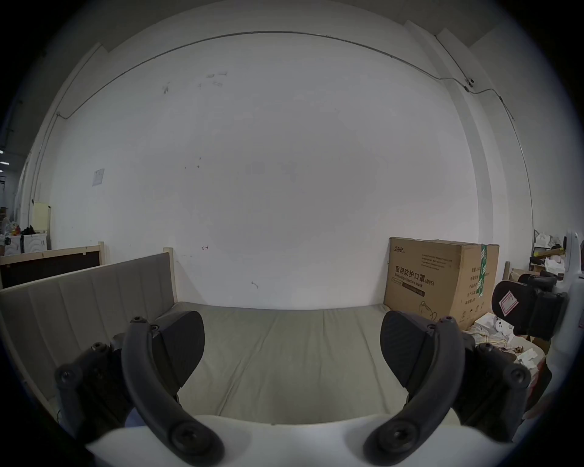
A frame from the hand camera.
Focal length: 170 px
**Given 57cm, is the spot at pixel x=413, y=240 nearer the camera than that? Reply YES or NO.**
NO

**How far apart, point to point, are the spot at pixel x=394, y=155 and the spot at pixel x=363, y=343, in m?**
around 1.23m

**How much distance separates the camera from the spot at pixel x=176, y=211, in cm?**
around 99cm

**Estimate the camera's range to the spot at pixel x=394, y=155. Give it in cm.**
around 105cm

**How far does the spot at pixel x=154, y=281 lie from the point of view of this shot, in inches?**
around 30in

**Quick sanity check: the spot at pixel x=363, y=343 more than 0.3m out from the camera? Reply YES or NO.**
YES

